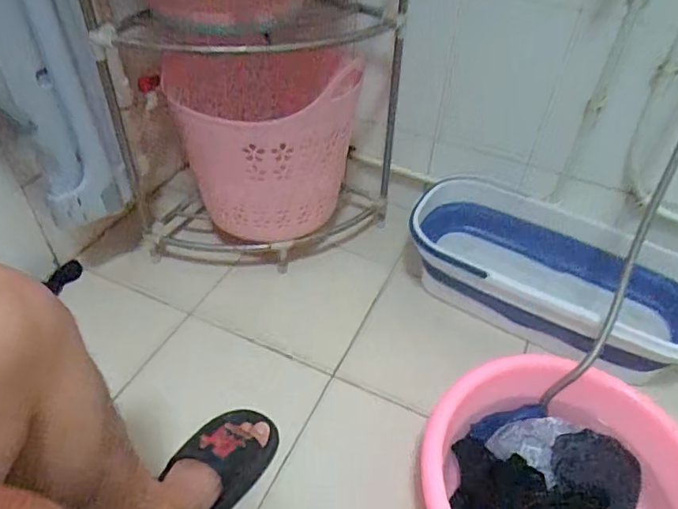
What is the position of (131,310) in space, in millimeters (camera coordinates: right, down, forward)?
(-391, 105, 993)

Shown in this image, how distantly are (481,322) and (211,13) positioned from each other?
69.1 cm

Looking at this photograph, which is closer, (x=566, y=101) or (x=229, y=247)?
(x=566, y=101)

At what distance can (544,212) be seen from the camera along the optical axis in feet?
3.382

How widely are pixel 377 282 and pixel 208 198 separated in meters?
0.386

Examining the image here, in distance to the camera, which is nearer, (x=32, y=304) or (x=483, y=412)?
(x=32, y=304)

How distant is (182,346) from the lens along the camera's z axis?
95.7 centimetres

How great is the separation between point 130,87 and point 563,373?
957 millimetres

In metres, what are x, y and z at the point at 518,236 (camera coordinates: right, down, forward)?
(0.362, -0.036, 1.045)

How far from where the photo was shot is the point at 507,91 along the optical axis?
3.270 ft

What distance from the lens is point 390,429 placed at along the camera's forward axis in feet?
2.972

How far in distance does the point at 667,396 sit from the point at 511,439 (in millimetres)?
364

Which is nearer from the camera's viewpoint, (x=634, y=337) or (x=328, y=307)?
(x=634, y=337)

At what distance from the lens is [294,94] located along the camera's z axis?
38.55 inches

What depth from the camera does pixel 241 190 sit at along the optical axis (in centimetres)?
96.2

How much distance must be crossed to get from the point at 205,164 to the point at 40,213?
31.2cm

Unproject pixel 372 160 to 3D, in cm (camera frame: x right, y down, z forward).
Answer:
(8.1, -22.1, 123.3)

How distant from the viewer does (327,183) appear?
96.0cm

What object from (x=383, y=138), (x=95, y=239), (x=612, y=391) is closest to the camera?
(x=612, y=391)

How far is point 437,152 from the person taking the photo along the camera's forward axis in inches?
43.19

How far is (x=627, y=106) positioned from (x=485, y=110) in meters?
0.248

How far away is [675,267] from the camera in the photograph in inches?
33.92

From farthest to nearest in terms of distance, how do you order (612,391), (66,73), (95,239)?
(95,239) → (66,73) → (612,391)
